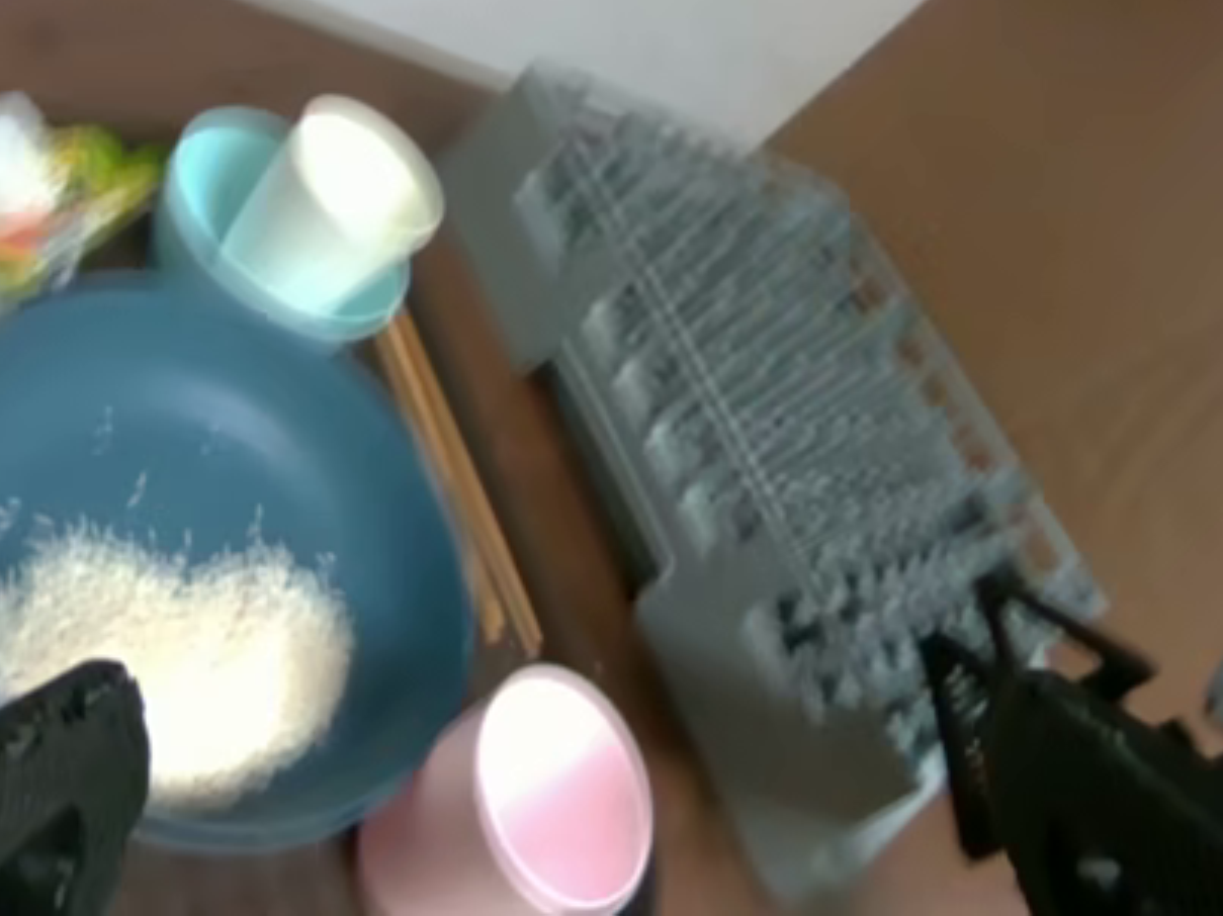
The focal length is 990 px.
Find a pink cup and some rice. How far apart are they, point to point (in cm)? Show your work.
Pink cup: pixel (468, 844), depth ≈ 29.8 cm
Rice: pixel (226, 629), depth ≈ 35.5 cm
Difference across the image ≈ 10.6 cm
Depth difference = 35.5 - 29.8 = 5.7 cm
Total distance = sqrt(difference across the image^2 + depth difference^2) = sqrt(10.6^2 + 5.7^2) = 12.0 cm
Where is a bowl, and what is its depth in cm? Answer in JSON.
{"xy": [138, 414], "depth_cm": 37.8}
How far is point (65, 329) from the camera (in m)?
0.339
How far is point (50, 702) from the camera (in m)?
0.082
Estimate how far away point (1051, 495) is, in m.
0.904
